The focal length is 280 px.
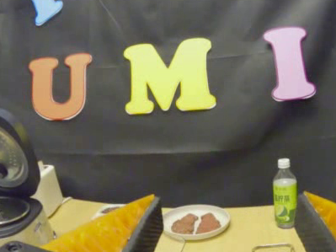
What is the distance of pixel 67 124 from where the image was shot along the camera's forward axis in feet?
3.506

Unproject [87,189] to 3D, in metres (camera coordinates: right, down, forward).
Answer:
(-0.344, 0.308, 1.083)

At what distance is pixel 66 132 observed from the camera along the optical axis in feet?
3.511

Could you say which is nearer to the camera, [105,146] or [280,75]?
[280,75]

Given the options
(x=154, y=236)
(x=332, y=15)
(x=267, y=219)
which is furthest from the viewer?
(x=332, y=15)

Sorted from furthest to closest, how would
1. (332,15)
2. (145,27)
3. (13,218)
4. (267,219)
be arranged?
1. (145,27)
2. (332,15)
3. (267,219)
4. (13,218)

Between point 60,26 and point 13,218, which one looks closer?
point 13,218

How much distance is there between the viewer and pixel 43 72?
1.066 m

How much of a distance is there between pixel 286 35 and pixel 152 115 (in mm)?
620

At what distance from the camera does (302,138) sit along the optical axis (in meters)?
0.883

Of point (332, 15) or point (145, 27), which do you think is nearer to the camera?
point (332, 15)

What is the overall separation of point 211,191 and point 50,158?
0.677m

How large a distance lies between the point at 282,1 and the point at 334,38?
0.267 meters

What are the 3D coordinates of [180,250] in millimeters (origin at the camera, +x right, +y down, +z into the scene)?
(15, 347, 600)

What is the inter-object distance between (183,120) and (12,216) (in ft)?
2.329

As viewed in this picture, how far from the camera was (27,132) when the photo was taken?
3.533 ft

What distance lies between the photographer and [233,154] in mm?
966

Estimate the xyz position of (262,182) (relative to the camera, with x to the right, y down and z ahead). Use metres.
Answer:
(0.338, 0.245, 0.939)

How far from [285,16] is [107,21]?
72.5 cm

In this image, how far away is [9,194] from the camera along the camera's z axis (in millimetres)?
589

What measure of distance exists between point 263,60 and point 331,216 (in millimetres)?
908

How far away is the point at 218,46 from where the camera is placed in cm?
96.5

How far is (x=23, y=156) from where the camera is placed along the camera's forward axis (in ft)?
1.838
